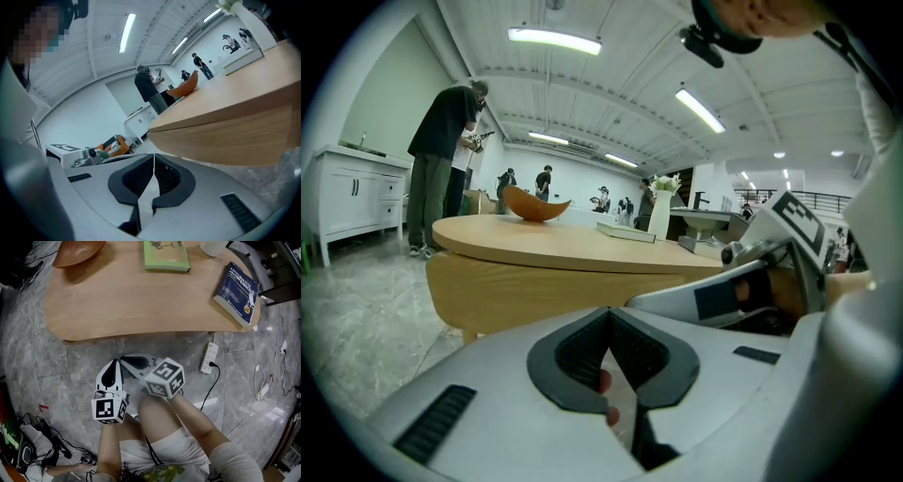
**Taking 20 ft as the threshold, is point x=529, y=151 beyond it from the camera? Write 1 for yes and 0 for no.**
0

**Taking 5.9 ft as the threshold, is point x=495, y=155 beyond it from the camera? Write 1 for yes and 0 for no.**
1

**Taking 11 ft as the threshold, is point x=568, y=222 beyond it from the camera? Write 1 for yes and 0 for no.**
0

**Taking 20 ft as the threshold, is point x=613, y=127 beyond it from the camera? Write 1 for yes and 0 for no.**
0

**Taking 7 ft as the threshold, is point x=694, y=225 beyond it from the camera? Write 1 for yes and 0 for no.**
0

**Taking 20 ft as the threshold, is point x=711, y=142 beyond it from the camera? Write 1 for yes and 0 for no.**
0

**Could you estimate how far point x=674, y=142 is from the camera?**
10.3 ft

